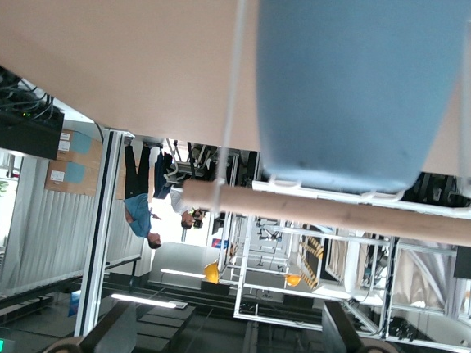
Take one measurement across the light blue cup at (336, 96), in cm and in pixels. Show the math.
True size ≈ 9.8 cm
Opposite edges: (257, 96), (448, 96)
Size in the image = 448 - 257 = 191 px
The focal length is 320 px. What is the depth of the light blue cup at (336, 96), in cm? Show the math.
Depth = focal length * true size / size in the image = 320 * 9.8 / 191 = 16.4 cm
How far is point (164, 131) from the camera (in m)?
0.79
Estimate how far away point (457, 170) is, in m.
0.74
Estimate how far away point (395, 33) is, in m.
0.16
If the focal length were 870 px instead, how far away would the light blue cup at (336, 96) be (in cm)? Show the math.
Depth = focal length * true size / size in the image = 870 * 9.8 / 191 = 44.6 cm
